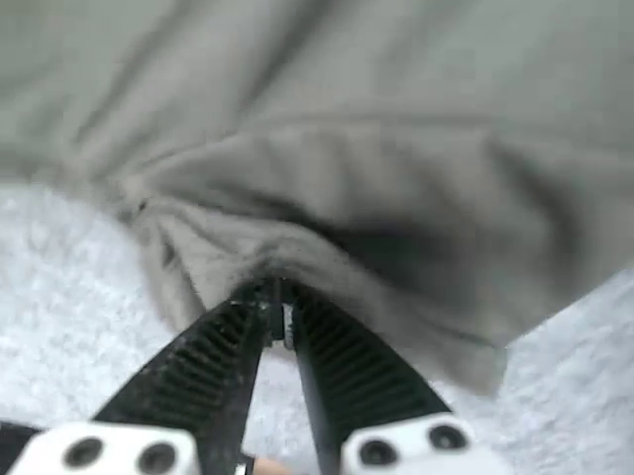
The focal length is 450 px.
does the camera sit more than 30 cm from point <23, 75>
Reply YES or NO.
NO.
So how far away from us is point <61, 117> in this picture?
Around 11.4 cm.
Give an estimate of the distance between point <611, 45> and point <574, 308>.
Around 8.2 cm.
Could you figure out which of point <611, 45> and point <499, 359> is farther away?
Point <499, 359>.
